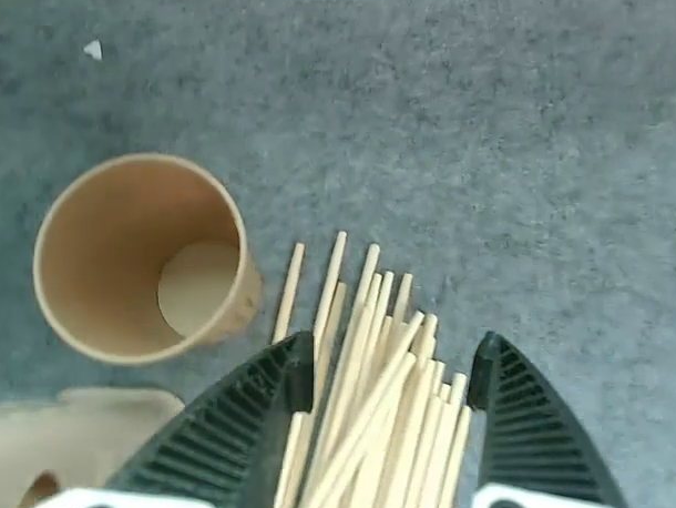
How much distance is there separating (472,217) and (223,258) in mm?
137

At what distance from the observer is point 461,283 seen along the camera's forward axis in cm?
26.4

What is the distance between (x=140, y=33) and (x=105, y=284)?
0.17 m

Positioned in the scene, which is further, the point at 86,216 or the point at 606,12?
the point at 606,12

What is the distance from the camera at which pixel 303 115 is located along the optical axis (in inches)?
11.49

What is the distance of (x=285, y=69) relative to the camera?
0.30m

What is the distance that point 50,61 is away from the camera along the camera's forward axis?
0.31 m

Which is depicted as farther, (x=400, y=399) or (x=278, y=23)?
(x=278, y=23)

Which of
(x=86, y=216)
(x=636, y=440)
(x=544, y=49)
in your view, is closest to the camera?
(x=86, y=216)

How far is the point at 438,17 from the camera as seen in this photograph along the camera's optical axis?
0.30 metres

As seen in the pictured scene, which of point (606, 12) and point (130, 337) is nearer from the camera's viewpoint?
point (130, 337)

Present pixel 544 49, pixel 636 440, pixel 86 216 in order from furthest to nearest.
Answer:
pixel 544 49
pixel 636 440
pixel 86 216

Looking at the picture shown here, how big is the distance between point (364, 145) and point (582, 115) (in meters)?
0.13

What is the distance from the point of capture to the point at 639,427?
0.24m

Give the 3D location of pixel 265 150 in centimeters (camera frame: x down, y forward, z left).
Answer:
(-5.9, 28.8, 4.2)

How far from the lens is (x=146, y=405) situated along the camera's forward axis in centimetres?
25.0

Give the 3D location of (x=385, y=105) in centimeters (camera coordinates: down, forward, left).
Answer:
(-8.6, 29.1, -2.7)

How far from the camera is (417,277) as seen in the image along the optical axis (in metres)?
0.27

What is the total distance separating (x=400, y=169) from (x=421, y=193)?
0.02m

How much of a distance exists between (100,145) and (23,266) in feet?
0.26

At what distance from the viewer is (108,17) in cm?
31.2

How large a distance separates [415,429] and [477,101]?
0.18m

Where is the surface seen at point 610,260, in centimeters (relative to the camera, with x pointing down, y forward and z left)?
(0.3, 26.3, -14.4)
